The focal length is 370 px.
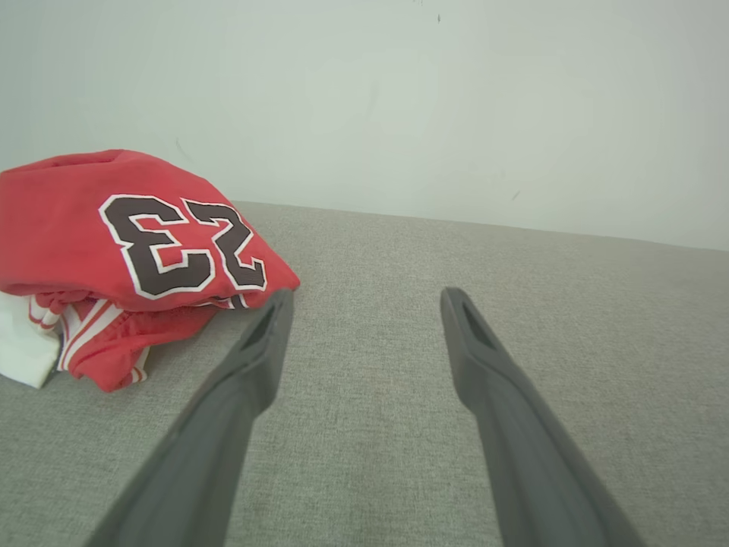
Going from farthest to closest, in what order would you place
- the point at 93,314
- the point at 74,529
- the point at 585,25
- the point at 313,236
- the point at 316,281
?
the point at 585,25
the point at 313,236
the point at 316,281
the point at 93,314
the point at 74,529

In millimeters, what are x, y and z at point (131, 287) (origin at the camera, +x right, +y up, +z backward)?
(-122, -7, -189)

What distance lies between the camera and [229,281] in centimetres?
22.5

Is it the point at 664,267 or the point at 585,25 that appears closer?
the point at 664,267

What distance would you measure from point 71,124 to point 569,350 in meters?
0.80

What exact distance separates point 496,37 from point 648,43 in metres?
0.23

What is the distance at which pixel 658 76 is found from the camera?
55.6cm

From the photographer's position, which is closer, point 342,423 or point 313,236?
point 342,423

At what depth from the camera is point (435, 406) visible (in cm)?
22.3

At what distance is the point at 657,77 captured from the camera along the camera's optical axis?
55.7 centimetres

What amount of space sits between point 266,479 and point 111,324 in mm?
125

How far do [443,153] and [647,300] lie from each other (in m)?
0.39

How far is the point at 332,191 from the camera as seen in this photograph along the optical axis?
0.66m

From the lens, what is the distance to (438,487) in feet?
0.61

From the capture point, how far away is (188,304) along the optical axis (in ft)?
0.72

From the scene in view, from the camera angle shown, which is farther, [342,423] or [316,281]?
[316,281]

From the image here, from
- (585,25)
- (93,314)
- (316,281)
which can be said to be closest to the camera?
(93,314)

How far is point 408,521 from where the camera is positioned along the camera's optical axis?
0.568 feet

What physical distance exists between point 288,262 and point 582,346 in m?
0.25

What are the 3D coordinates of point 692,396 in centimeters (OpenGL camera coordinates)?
(22.8, -8.5, -24.4)

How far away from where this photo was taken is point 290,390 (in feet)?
0.74

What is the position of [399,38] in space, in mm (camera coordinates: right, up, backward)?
(51, 347, -549)

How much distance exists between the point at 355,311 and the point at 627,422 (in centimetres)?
19.6
